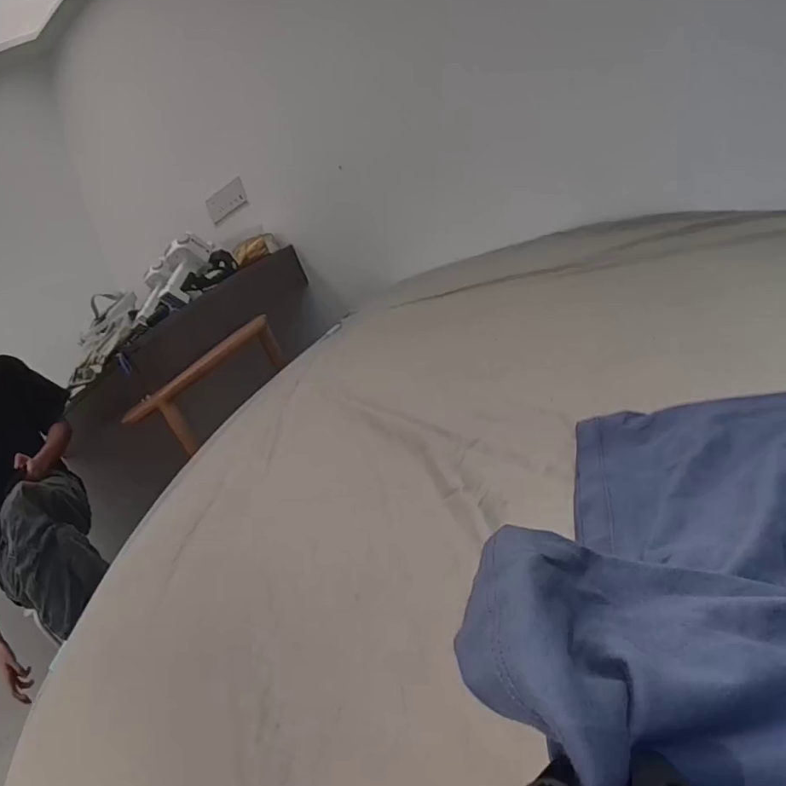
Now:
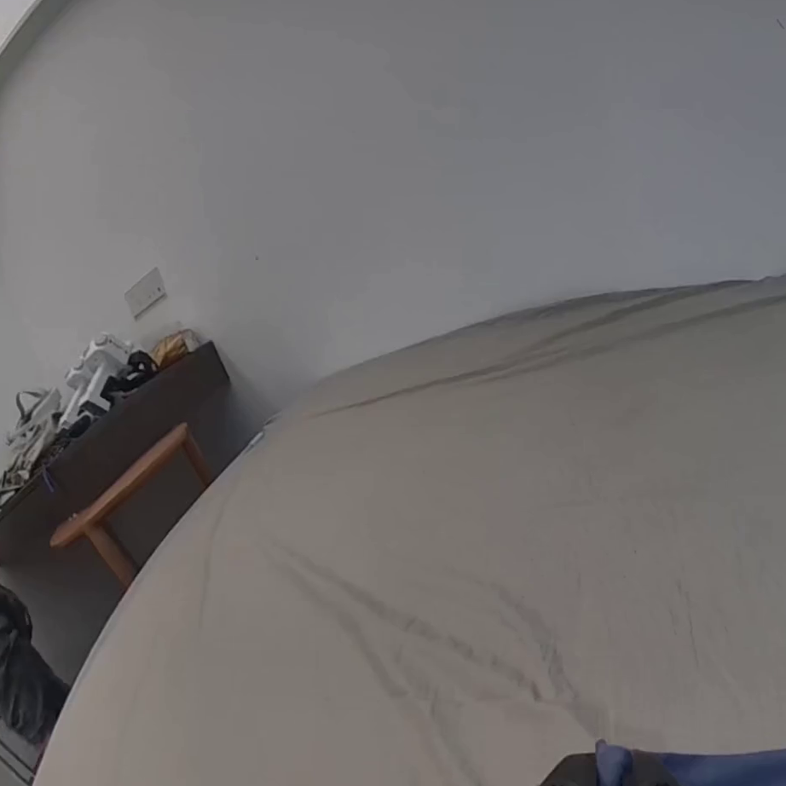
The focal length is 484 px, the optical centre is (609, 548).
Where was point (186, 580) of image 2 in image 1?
[256, 436]
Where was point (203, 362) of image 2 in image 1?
[282, 264]
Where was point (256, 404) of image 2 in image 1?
[332, 303]
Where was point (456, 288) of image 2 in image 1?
[535, 200]
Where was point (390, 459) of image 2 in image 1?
[465, 332]
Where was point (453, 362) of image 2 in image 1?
[529, 263]
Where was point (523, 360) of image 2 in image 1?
[597, 260]
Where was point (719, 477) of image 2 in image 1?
[775, 345]
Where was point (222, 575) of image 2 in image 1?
[293, 427]
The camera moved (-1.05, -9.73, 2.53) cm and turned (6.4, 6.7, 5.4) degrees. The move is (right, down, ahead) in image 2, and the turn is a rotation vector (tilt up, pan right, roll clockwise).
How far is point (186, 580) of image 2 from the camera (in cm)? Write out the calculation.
Same point in image 1: (256, 436)
Lens distortion: too large to triangulate
Estimated depth ~ 50.8 cm
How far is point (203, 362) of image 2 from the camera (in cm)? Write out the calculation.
Same point in image 1: (282, 264)
Lens distortion: too large to triangulate
Estimated depth ~ 96.2 cm
